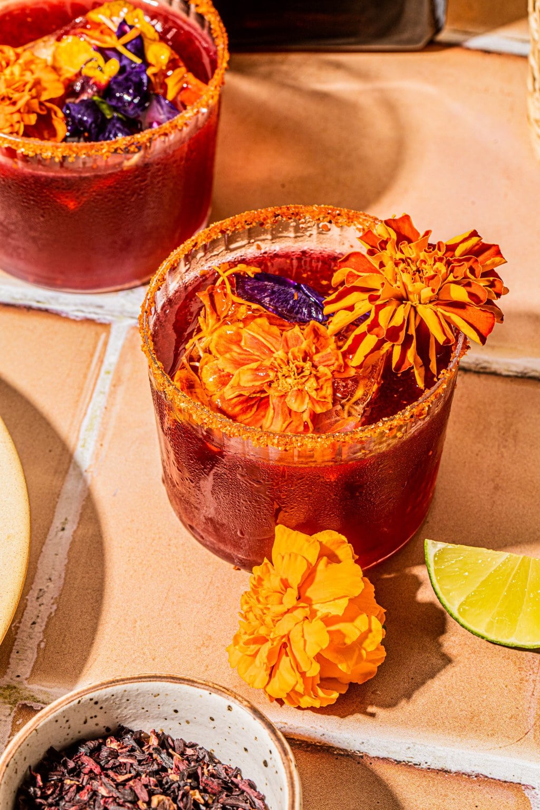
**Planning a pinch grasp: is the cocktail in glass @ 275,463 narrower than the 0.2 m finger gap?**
Yes.

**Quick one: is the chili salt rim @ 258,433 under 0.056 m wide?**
No.

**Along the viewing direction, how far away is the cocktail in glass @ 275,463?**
~0.418 m.

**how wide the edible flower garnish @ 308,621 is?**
~0.047 m.

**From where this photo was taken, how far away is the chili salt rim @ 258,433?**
~0.408 m.

